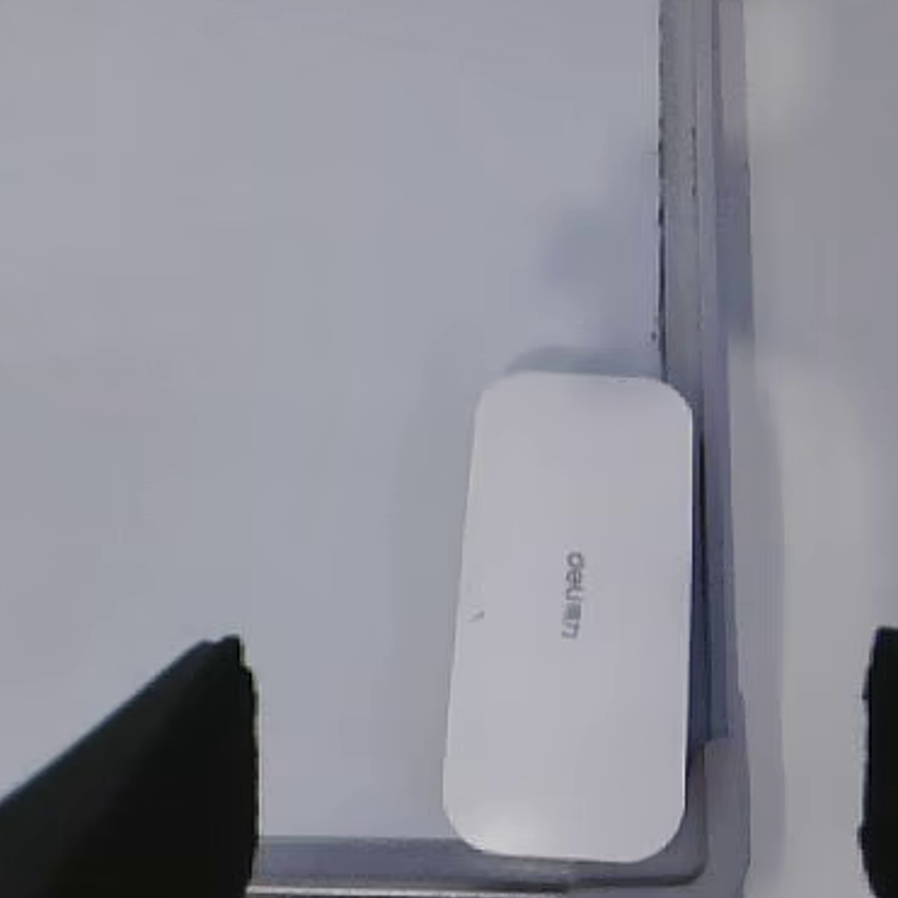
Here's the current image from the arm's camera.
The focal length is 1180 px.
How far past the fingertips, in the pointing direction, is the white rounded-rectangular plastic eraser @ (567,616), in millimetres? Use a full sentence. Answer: Counting only the direction the gripper points, the white rounded-rectangular plastic eraser @ (567,616) is ahead of the jaw tips by 165 mm.
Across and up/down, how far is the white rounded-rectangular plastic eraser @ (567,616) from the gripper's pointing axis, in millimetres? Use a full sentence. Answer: Move the gripper 6 mm to the right and 92 mm down.
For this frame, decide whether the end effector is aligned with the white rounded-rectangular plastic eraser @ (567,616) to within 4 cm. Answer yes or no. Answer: no
